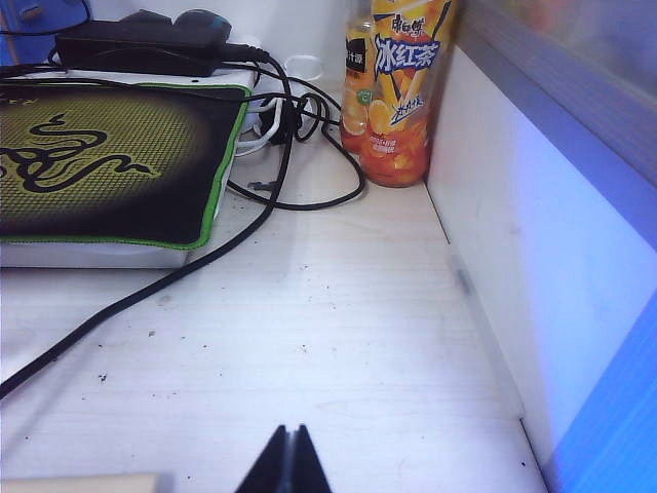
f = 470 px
Between the spot at pixel x=417, y=21 and the spot at pixel x=566, y=372, the one lying at greater depth is the spot at pixel x=417, y=21.
The spot at pixel x=188, y=114 sits 39.6 cm from the camera.
From where the picture was taken, the spot at pixel x=539, y=318 is about 25.3 cm away.
Between the spot at pixel x=445, y=450 and the spot at pixel x=613, y=228, the one that comes first in depth is the spot at pixel x=613, y=228.
The distance from the spot at pixel x=566, y=372 to the spot at pixel x=445, y=450 is 7.3 cm.
Seen from the camera, the spot at pixel x=134, y=453 lies at a depth of 23.1 cm.
A string stretched from the spot at pixel x=613, y=228 to the spot at pixel x=188, y=114 would measure 32.9 cm.
